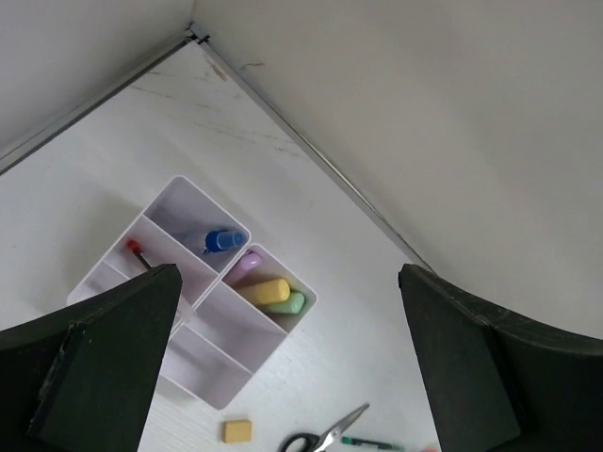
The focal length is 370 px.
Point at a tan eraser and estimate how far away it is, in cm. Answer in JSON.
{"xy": [236, 430], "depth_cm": 43.7}
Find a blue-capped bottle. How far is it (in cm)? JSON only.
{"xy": [219, 240], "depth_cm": 37.8}
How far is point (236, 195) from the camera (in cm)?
52.0
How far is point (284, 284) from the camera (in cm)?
39.5
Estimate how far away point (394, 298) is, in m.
0.622
